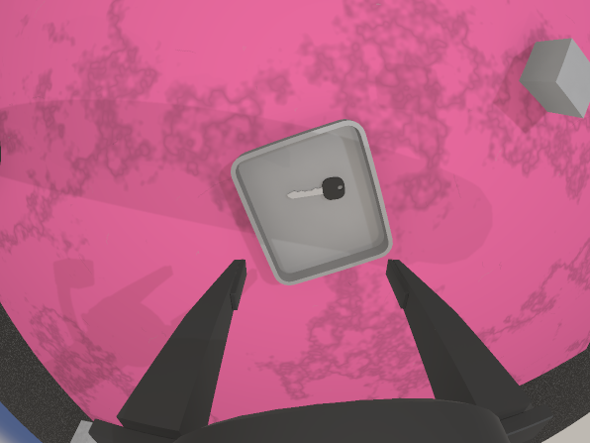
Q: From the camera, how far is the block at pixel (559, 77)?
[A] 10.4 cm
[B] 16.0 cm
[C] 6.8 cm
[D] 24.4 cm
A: [B]
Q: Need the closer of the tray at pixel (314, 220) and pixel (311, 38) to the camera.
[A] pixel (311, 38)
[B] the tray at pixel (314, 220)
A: [A]
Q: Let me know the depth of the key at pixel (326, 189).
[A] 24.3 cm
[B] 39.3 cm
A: [A]
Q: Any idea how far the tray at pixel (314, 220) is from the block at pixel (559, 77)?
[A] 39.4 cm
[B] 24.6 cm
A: [B]
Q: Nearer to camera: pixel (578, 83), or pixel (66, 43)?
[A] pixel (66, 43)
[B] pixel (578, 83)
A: [B]
